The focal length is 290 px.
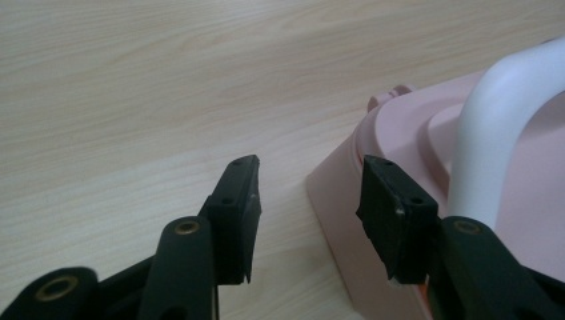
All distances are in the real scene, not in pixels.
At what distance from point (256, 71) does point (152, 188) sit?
155 millimetres

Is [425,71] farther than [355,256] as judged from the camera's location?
Yes

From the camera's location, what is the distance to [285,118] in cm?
29.6

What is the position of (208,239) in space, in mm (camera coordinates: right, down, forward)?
(-17, 18, 66)

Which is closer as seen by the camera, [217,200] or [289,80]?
[217,200]

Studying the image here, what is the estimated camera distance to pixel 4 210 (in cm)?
23.1

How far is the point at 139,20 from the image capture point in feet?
0.961

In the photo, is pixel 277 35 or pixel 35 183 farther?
pixel 277 35

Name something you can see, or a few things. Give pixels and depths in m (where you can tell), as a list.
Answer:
- pink lid [400,134]: 0.151 m
- handle [492,140]

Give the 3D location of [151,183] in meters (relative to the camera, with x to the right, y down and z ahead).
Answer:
(-0.117, 0.020, 0.256)

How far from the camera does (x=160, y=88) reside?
27.9cm

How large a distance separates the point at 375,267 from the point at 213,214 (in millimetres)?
159

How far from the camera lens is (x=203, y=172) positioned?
26.7 centimetres

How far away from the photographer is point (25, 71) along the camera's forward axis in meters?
0.260

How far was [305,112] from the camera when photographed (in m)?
0.302

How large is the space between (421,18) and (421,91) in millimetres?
263

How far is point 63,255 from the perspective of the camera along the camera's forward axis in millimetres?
230

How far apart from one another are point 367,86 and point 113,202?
0.278 meters
